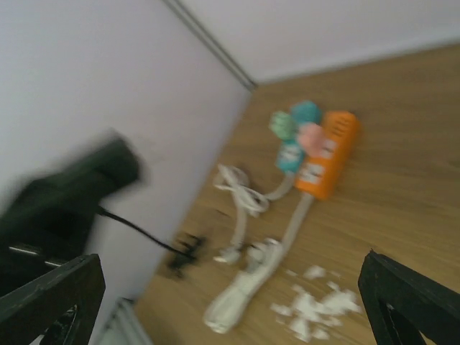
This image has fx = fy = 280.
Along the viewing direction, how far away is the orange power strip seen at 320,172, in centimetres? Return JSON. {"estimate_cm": 46.4}
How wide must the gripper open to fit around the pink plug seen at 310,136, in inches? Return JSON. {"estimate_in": 1.7}
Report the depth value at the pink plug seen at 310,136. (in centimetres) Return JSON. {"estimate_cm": 46.3}
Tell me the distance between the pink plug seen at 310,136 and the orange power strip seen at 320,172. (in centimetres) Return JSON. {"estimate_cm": 6.0}
